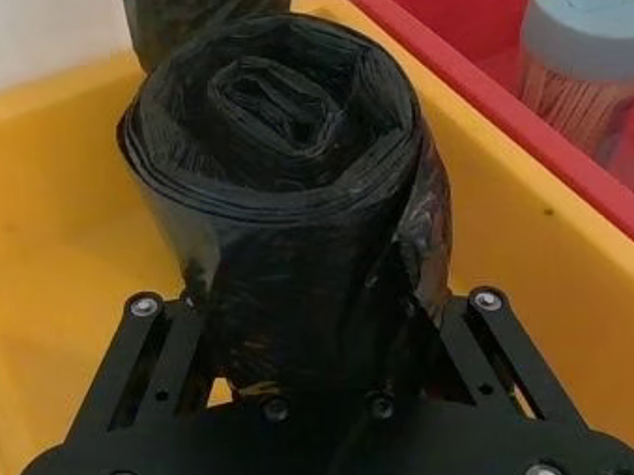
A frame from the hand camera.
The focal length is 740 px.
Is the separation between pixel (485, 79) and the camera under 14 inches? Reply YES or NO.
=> YES
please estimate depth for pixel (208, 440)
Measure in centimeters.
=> 11.0 centimeters
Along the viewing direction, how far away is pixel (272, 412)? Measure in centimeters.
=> 11.6 centimeters
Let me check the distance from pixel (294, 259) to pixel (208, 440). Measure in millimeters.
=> 29 millimeters
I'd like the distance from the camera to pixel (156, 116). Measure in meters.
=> 0.117 meters
